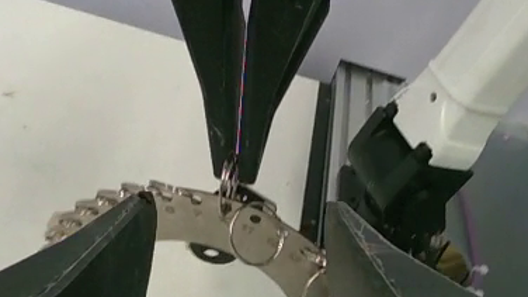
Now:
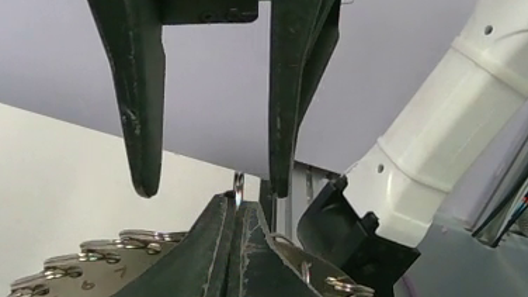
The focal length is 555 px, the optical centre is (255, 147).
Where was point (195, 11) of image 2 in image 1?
moved
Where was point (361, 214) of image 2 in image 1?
[413, 145]
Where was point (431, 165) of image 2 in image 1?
[487, 93]
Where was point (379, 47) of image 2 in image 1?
out of view
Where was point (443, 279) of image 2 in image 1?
[499, 189]
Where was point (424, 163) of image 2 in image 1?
[479, 92]
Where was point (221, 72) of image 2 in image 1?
out of view
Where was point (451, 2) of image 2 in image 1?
out of view
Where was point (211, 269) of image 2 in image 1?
on the gripper
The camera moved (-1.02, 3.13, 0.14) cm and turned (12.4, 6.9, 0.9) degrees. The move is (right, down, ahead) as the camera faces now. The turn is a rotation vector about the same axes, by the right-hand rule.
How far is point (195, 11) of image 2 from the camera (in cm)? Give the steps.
In image 1: it moved, so can't triangulate
Estimated depth ≈ 21.2 cm
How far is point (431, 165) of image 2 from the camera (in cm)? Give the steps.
In image 1: (487, 93)
Lens distortion: small
Corrected for the turn = (487, 93) rotated by (-12.4, -6.9, -0.9) degrees = (412, 210)
Parallax in y = 210 - 165 = 45 px
Pixels from centre = 210 - 147 = 63 px
Depth = (focal length × move down - pixels from centre × move ahead) / parallax = (555 × 3.13 - 63 × 0.14) / 45 = (1737.15 - 8.82) / 45 = 1728.33 / 45 = 38.4 cm
